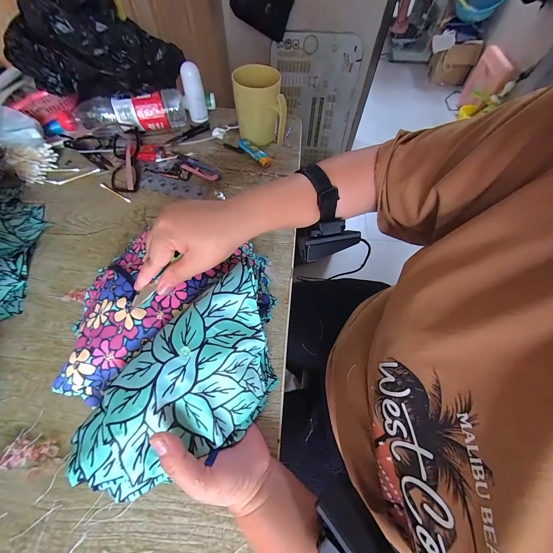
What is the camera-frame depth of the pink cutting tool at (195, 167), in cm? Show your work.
Edge pixels: (176, 157), (219, 179)
Real size parallel to the image plane ≈ 8.9 cm
Size in the image = sqrt((219 - 176)^2 + (179 - 157)^2) = 48 px
Focal length ≈ 250 px
Depth = focal length * real size / size in the image = 250 * 8.9 / 48 = 46.4 cm
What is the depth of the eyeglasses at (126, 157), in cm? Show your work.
Edge pixels: (129, 129), (124, 192)
Real size parallel to the image plane ≈ 11.3 cm
Size in the image = sqrt((129 - 124)^2 + (192 - 129)^2) = 63 px
Depth = focal length * real size / size in the image = 250 * 11.3 / 63 = 44.8 cm
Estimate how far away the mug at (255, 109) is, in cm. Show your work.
Edge pixels: (255, 63), (265, 145)
Real size parallel to the image plane ≈ 15.3 cm
Size in the image = sqrt((265 - 255)^2 + (145 - 63)^2) = 83 px
Depth = focal length * real size / size in the image = 250 * 15.3 / 83 = 46.1 cm
